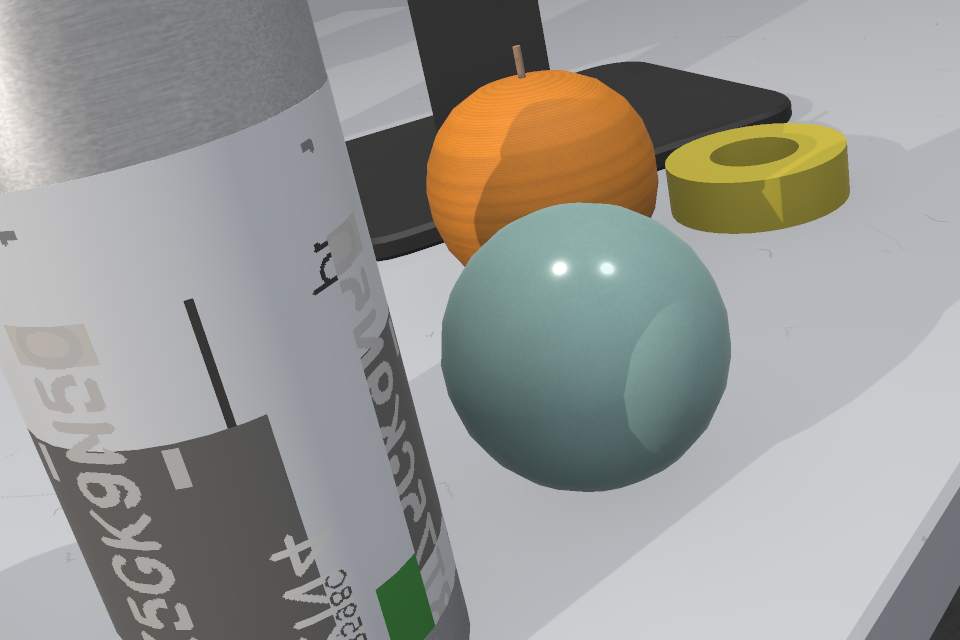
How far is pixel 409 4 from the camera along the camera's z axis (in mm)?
509

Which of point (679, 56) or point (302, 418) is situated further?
point (679, 56)

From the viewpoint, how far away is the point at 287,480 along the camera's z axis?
0.172 m

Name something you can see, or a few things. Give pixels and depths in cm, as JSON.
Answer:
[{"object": "ball", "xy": [585, 347], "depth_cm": 21.8}]

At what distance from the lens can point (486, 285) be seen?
0.758 ft

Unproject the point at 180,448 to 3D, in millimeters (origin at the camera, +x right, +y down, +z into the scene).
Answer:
(-46, 20, 165)

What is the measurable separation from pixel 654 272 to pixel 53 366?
12.0cm

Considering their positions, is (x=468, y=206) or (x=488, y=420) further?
(x=468, y=206)

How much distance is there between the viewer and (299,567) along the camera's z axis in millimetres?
178

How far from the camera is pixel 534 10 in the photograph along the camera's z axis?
509 mm

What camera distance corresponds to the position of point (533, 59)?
517 mm

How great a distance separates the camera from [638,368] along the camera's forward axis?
0.719ft

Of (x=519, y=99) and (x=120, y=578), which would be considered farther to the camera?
(x=519, y=99)

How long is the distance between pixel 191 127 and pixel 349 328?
0.140 feet

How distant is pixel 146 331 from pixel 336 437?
0.036 m

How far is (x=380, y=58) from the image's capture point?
0.834m

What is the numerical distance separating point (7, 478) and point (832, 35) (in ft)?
1.610

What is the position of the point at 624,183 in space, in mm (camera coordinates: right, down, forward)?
(44, -42, 332)
